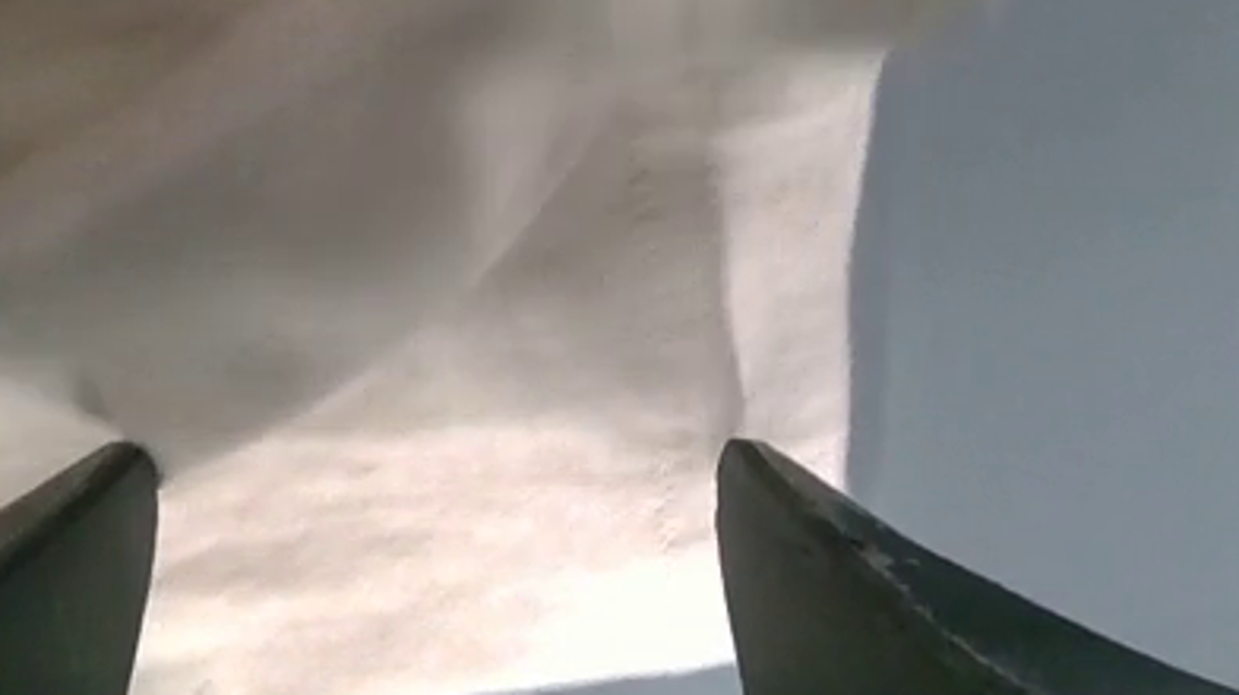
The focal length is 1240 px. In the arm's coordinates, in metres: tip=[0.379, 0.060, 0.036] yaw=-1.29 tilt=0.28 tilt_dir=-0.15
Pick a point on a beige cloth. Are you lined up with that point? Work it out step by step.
Beige cloth: pixel (327, 90)
Spot straight below the gripper: (422, 396)
Gap right in the image ≈ -0.011 m
Gap up in the image ≈ 0.045 m
Image right, in the arm's axes = (cos(yaw), sin(yaw)) = (cos(-1.29), sin(-1.29)) = (0.277, -0.961)
Image up, in the arm's axes = (-sin(yaw), cos(yaw)) = (0.961, 0.277)
Move = gap right * image right + gap up * image up = -0.011 * (0.277, -0.961) + 0.045 * (0.961, 0.277) = (0.040, 0.023) m
New position = tip + move = (0.379, 0.060) + (0.040, 0.023) = (0.419, 0.083) m
Length of the move = sqrt(0.040^2 + 0.023^2) = 0.046 m
Lined up (within 0.02 m)? 0.046 >= 0.02, so no
